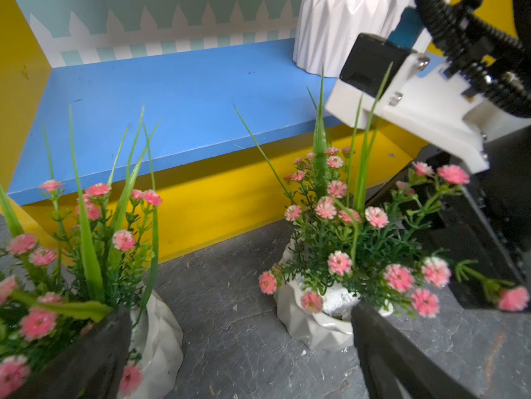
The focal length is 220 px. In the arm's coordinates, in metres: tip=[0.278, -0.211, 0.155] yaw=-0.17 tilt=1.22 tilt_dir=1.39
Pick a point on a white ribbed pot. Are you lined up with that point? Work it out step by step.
White ribbed pot: at (155, 341)
Where the gripper would land if lowered straight down: (234, 370)
Offset right in the picture ≈ -0.055 m
Offset up in the picture ≈ 0.006 m
Picture right, in the arm's axes = (cos(yaw), sin(yaw)) = (cos(-0.17), sin(-0.17)) = (0.986, -0.169)
Picture up, in the arm's axes = (-sin(yaw), cos(yaw)) = (0.169, 0.986)
Move = offset right × picture right + offset up × picture up = -0.055 × (0.986, -0.169) + 0.006 × (0.169, 0.986) = (-0.053, 0.015) m
Target = tip + move = (0.278, -0.211) + (-0.053, 0.015) = (0.225, -0.196) m
Distance to move = √((-0.053)² + 0.015²) = 0.055 m
Lined up (within 0.02 m)? 0.055 ≥ 0.02, so no
